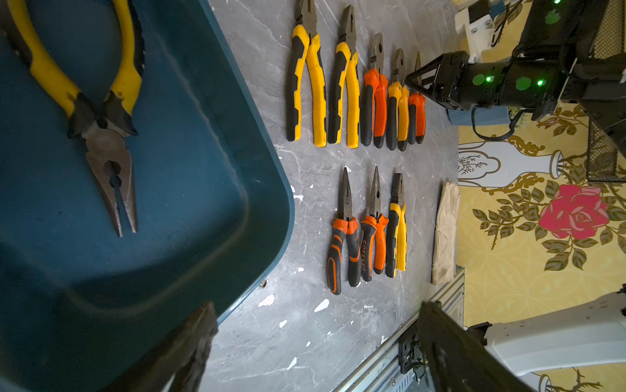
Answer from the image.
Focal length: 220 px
Operator: Is the camera closer to the storage box at 203,177 than to pixel 326,288? (yes/no)
Robot: Yes
Operator: The storage box at 203,177 and pixel 372,346: distance? Measure in cm.
Robot: It comes to 38.1 centimeters.
Operator: Compare the depth of pixel 111,18 and pixel 491,96; which is closer to the camera?
Robot: Should be pixel 111,18.
Operator: Say the depth of pixel 372,346. Measure in cm.
Robot: Close to 38.1 centimeters.
